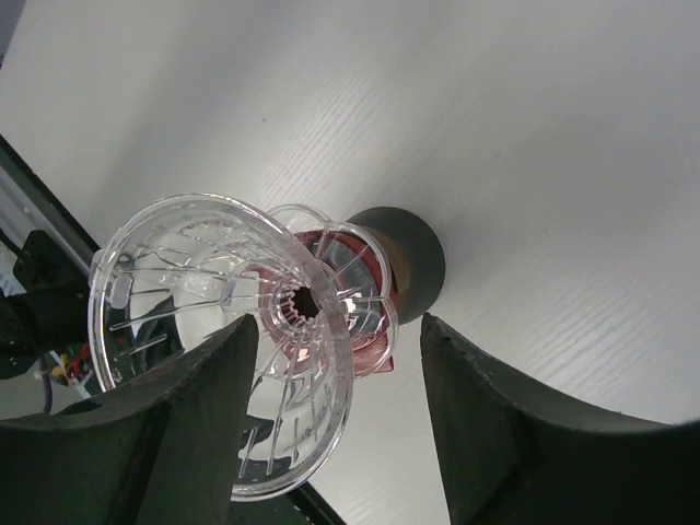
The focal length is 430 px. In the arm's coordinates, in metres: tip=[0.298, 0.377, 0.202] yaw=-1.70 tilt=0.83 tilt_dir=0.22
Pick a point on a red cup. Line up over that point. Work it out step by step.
Red cup: pixel (366, 295)
Spot straight below the gripper: (380, 298)
Gap right in the image: about -0.006 m
Gap up in the image: about 0.001 m
Image right, in the arm's axes = (cos(yaw), sin(yaw)) = (cos(-1.70), sin(-1.70)) = (-0.129, -0.992)
Image up, in the arm's axes = (-sin(yaw), cos(yaw)) = (0.992, -0.129)
Move = gap right * image right + gap up * image up = -0.006 * (-0.129, -0.992) + 0.001 * (0.992, -0.129) = (0.002, 0.006) m
Target = tip + move = (0.298, 0.377) + (0.002, 0.006) = (0.300, 0.383) m
Length of the move = sqrt(0.002^2 + 0.006^2) = 0.006 m
Lined up before the move (within 0.02 m)? 0.006 < 0.02, so yes
